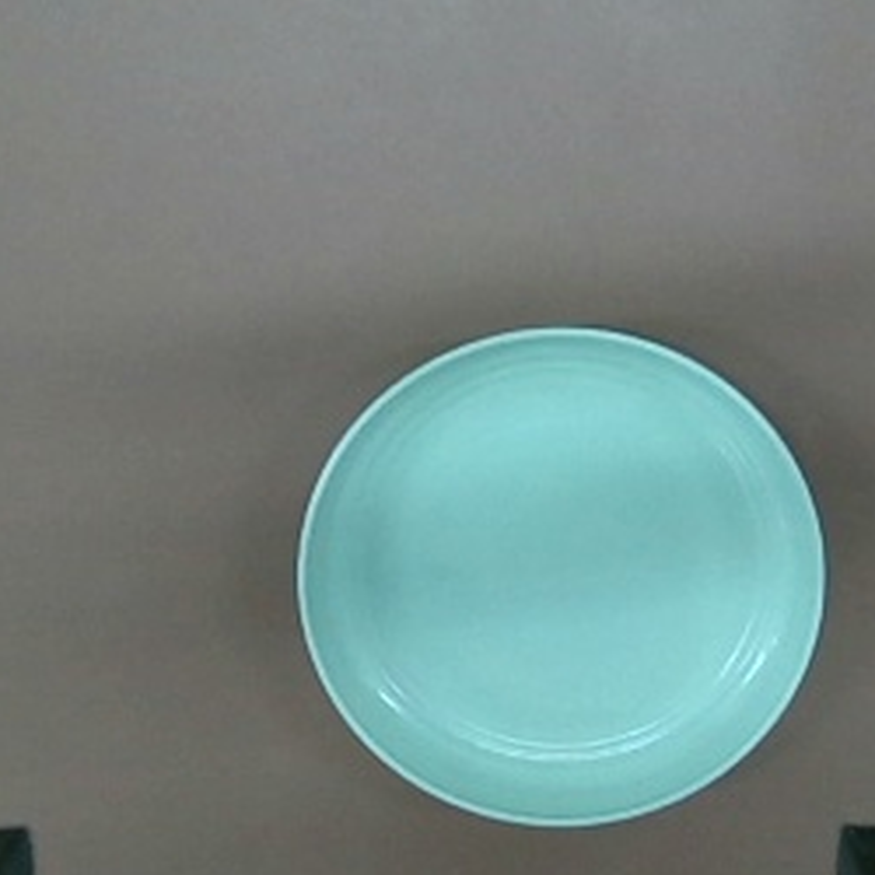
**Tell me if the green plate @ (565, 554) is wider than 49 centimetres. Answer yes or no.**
No

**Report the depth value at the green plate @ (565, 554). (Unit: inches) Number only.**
20.8

